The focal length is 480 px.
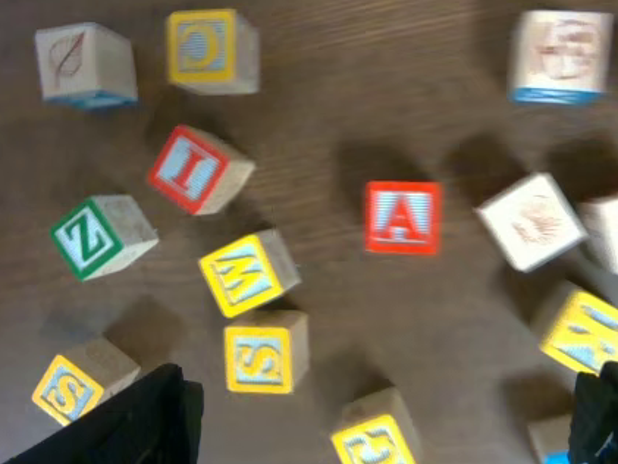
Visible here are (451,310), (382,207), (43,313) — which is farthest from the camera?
(43,313)

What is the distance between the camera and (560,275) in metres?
0.21

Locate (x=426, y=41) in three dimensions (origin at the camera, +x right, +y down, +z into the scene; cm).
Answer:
(5.7, -9.2, 22.4)

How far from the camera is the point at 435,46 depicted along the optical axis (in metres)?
0.22

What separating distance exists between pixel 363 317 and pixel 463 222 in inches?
2.75

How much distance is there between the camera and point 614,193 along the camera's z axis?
0.673 ft

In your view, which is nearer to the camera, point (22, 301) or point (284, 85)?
point (284, 85)

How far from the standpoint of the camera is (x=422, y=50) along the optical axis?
8.83 inches

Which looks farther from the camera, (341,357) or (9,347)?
(9,347)

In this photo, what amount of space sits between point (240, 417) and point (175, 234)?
0.10m

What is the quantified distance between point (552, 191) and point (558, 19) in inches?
2.81

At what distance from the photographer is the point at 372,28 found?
0.752 feet

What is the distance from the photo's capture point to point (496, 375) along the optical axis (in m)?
0.23

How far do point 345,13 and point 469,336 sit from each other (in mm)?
171

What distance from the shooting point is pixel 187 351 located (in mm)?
271

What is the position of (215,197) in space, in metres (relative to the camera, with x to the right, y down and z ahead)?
(-0.043, -0.016, 0.231)

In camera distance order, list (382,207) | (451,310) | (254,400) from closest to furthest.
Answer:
(382,207)
(451,310)
(254,400)

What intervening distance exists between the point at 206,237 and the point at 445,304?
0.426 feet

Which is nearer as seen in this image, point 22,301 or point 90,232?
point 90,232

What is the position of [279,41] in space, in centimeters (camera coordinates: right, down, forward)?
(-1.4, -9.5, 23.9)

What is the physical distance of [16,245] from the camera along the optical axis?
287 mm

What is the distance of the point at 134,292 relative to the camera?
0.903ft

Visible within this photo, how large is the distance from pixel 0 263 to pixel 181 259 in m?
0.11
